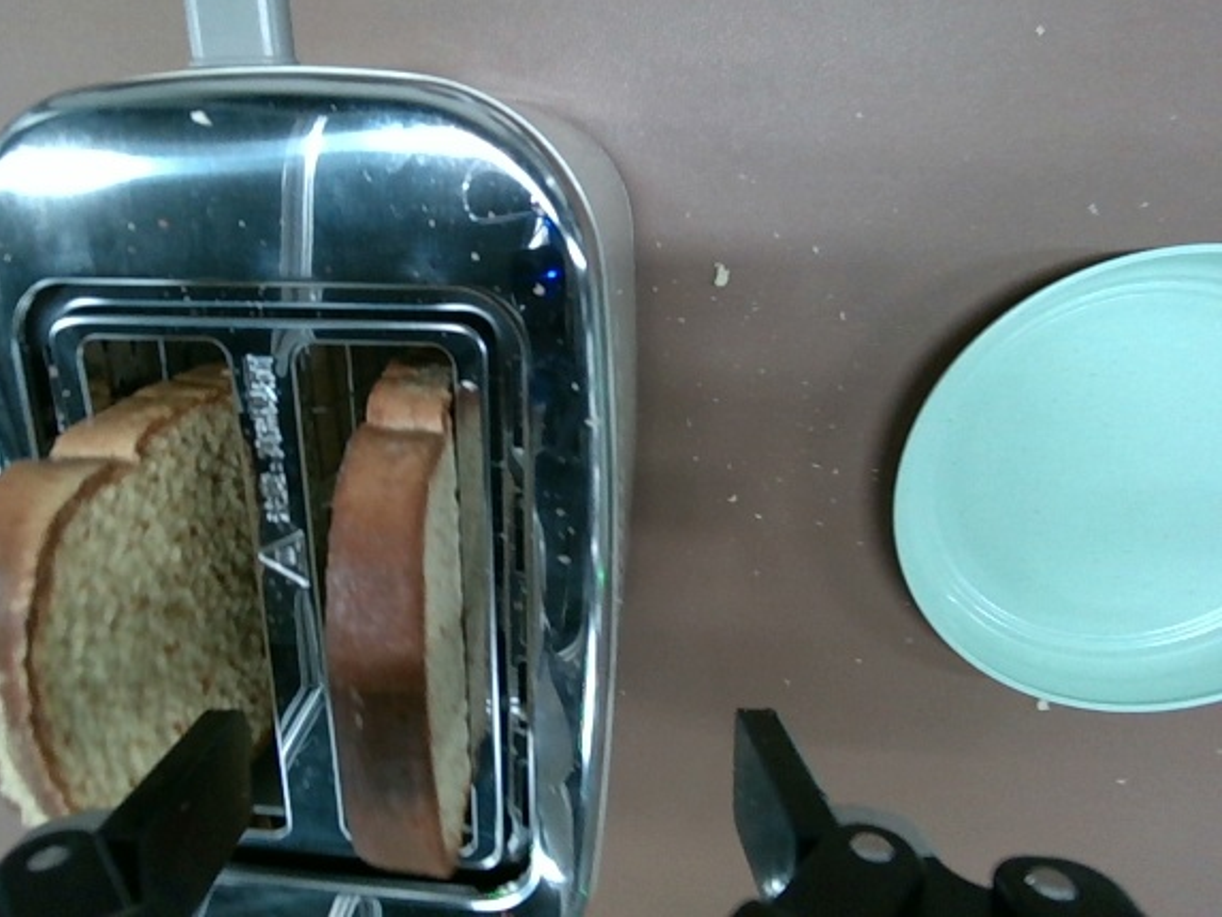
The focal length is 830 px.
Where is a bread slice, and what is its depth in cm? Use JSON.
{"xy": [395, 581], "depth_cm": 15.2}
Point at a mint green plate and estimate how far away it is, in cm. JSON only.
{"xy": [1058, 489], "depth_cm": 34.3}
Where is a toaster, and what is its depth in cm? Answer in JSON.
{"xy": [263, 214], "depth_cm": 16.9}
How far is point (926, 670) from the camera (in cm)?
38.4
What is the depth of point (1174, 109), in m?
0.303
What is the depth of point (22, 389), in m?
0.193
